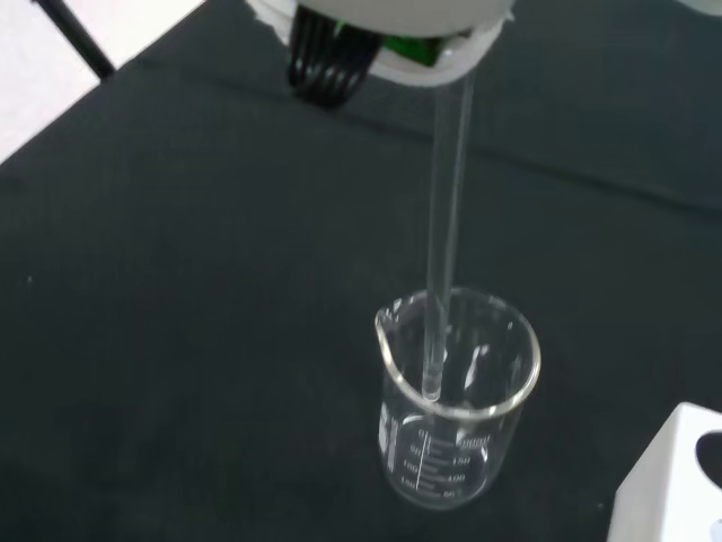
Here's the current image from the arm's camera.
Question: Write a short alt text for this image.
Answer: A robot gripper holds a clear rod with its tip inside an empty glass beaker.

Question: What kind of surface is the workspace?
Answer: It's a plain black surface that looks like a cloth-covered table.

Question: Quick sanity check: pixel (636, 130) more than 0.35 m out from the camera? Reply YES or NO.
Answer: YES

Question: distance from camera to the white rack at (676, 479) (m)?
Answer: approx. 0.269 m

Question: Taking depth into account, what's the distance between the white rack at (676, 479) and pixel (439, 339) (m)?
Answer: approx. 0.115 m

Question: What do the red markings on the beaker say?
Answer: The markings on the beaker are white, not red, and they're a graduated scale with numbers such as 100 and 150.

